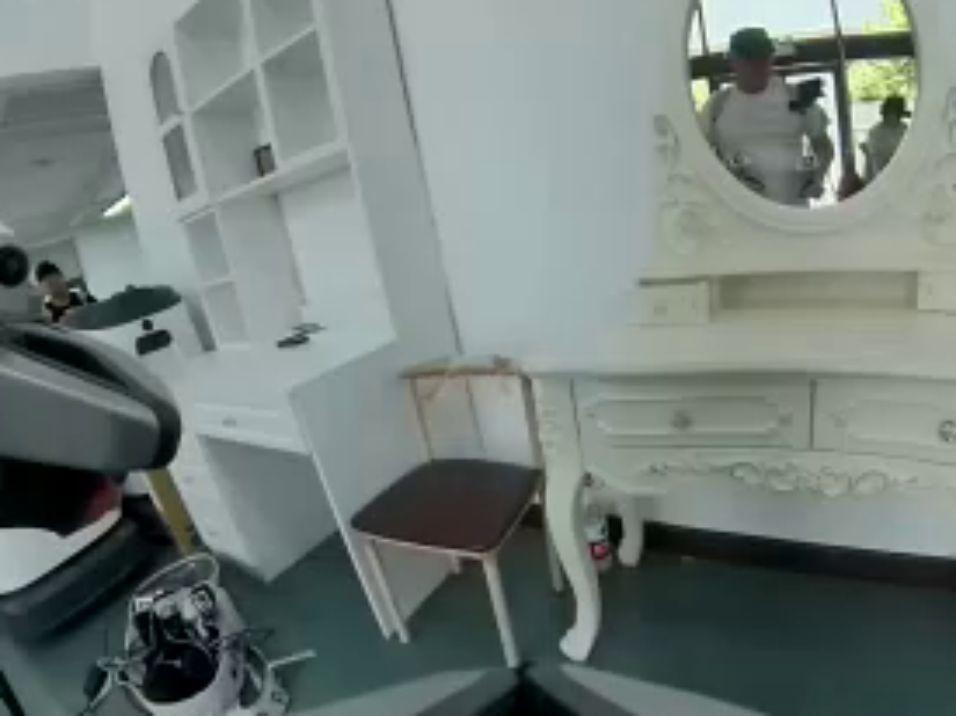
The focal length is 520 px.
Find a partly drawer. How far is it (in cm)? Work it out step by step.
Position in the image: (624, 411)
Opposite edges: (578, 411), (808, 411)
Apparent size = 808 - 578 = 230 px
Actual size ≈ 37.7 cm
Depth = focal length × actual size / apparent size = 520 × 37.7 / 230 = 85.2 cm
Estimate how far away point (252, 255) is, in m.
1.587
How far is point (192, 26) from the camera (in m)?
1.261
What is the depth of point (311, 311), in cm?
175.1
